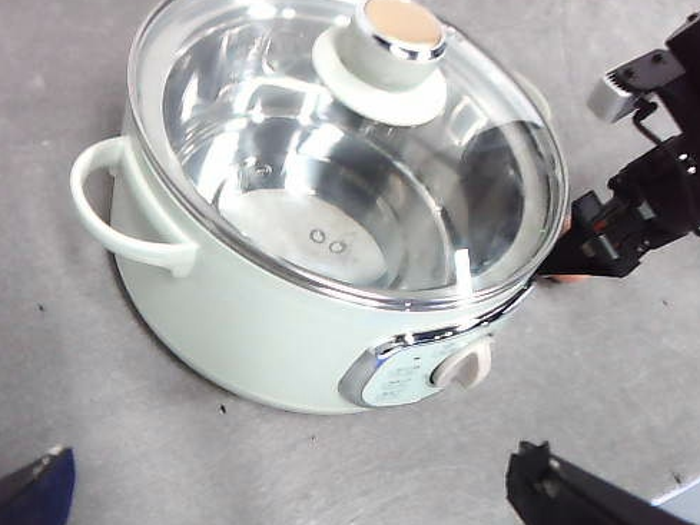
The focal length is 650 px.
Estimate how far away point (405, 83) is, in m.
0.297
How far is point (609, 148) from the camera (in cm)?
63.2
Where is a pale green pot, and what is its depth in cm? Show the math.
Position in the image: (244, 321)
Edges: (128, 78), (511, 312)
Span in the image = √((511 - 128)² + (312 - 78)²) = 449 px
Actual span ≈ 21.6 cm
Distance from the camera = focal length × actual span / span in the image = 650 × 21.6 / 449 = 31.3 cm
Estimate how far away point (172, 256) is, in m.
0.290
